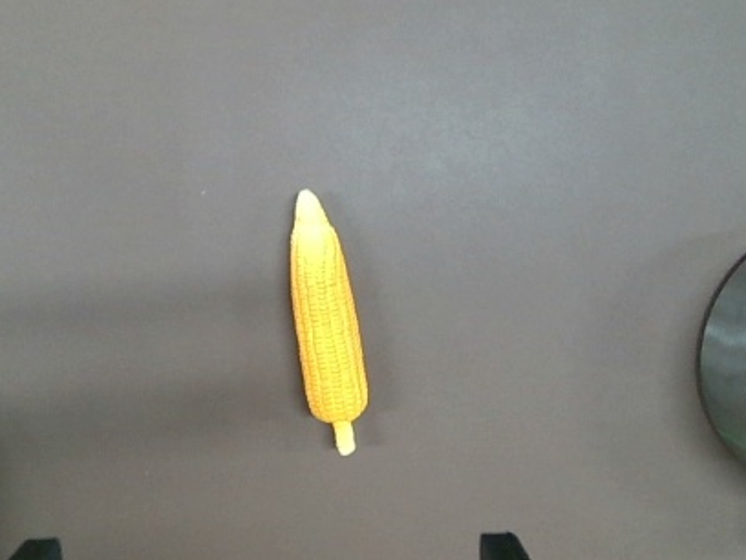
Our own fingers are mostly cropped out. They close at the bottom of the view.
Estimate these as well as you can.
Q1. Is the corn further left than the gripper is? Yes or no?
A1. No.

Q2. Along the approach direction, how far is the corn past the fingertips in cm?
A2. Along the gripper's pointing direction, the corn lies ahead of the fingertips by 38 cm.

